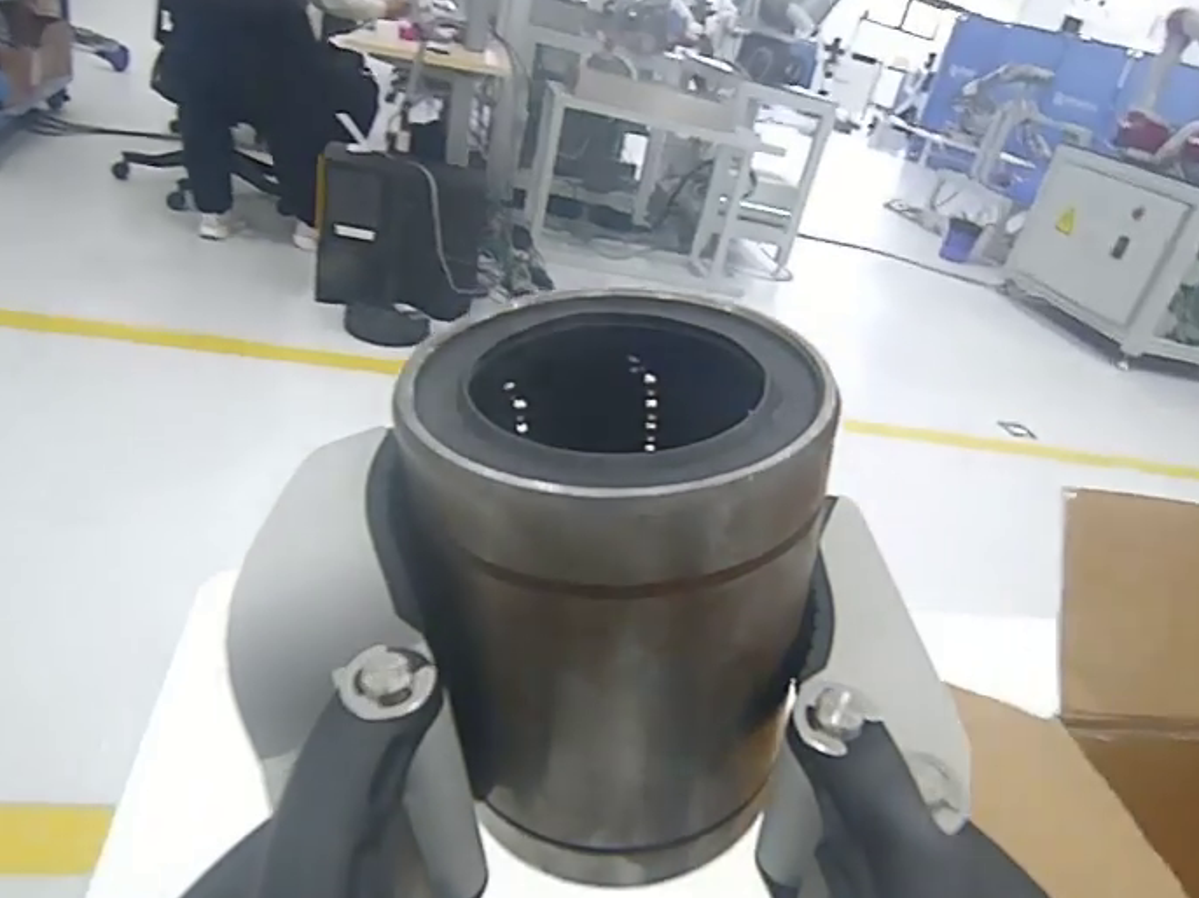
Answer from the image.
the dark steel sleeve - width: 2.0 in
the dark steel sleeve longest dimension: 3.2 in
